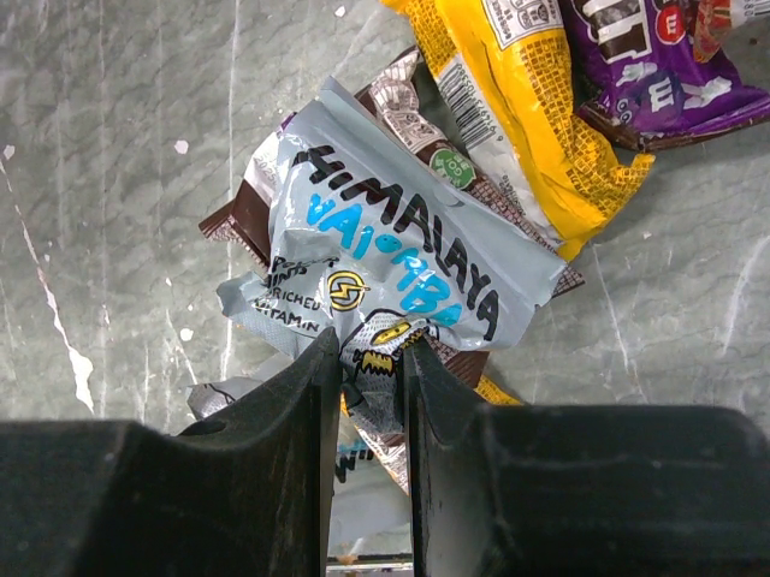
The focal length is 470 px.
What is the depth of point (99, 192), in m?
0.24
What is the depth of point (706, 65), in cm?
14.2
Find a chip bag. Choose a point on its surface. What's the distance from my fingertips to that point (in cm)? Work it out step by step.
Where the fingertips would meet: pixel (384, 338), depth: about 14.9 cm
Chip bag: pixel (496, 54), depth: about 15.2 cm
Ahead = object depth - fingertip depth = 15.2 - 14.9 = 0.3 cm
Right of the fingertips: about 3.6 cm
Down from the fingertips: about -9.1 cm
Total distance = sqrt(ahead^2 + right^2 + down^2) = sqrt(0.3^2 + 3.6^2 + (-9.1)^2) = 9.8 cm
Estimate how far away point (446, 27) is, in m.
0.16
